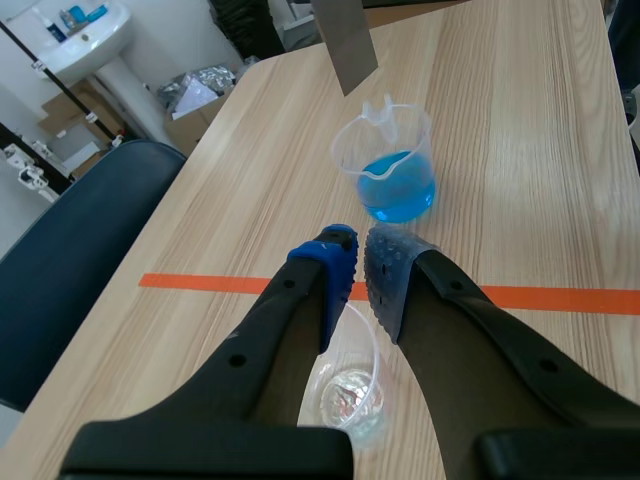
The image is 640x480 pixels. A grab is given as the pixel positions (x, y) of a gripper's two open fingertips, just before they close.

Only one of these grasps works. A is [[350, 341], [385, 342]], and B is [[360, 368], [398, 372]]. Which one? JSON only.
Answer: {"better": "B", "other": "slips"}

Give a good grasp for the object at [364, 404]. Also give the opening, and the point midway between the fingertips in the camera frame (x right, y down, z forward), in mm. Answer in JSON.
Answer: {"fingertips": [[362, 373], [395, 377]], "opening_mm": 27, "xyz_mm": [43, 101, 308]}

